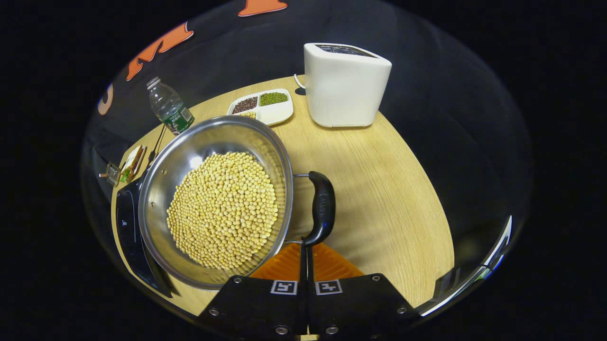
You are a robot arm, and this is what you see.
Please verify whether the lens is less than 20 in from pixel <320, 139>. Yes
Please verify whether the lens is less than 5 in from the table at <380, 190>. No
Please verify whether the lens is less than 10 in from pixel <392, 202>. Yes
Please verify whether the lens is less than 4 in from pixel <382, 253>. No
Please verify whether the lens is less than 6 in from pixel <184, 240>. No
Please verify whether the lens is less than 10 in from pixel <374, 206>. Yes
